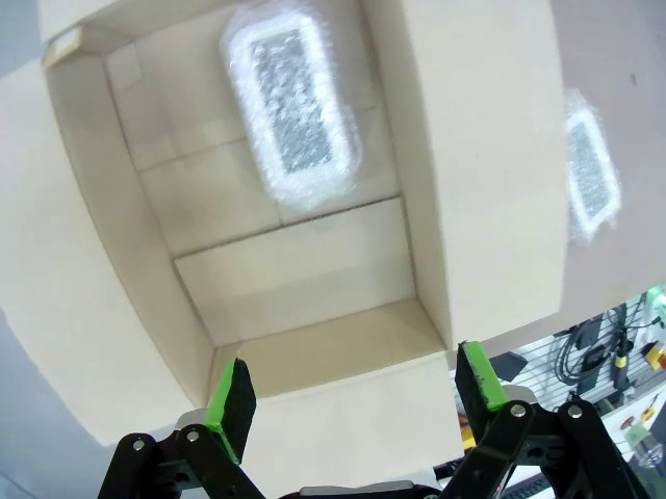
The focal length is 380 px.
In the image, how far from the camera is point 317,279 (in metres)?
0.409

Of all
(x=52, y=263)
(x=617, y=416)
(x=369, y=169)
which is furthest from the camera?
(x=617, y=416)

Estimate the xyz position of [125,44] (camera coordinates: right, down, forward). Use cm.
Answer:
(-18.3, -19.6, 27.3)

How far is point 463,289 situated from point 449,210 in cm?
8.1

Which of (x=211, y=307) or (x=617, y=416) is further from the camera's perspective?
(x=617, y=416)

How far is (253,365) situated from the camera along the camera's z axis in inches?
15.60

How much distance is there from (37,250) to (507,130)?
0.396m

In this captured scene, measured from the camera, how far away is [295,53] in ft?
0.810

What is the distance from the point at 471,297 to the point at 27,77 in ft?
1.370

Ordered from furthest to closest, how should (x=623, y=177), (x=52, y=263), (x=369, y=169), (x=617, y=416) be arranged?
(x=617, y=416), (x=623, y=177), (x=369, y=169), (x=52, y=263)

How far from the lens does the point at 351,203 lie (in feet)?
1.234

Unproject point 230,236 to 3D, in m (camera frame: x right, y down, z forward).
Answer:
(-0.098, -0.022, 0.384)

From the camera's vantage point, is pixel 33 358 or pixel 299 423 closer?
pixel 33 358

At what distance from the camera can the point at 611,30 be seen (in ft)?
1.187

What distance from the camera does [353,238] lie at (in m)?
0.393

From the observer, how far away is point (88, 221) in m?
0.246

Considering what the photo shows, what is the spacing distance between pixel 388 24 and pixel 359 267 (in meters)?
0.248

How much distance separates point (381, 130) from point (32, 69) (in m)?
0.305

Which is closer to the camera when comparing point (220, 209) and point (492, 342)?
point (220, 209)

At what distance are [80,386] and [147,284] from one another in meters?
0.129

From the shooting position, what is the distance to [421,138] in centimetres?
28.4

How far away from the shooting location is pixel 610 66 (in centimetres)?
38.5

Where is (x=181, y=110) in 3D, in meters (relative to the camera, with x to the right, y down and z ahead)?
(-0.135, -0.139, 0.320)
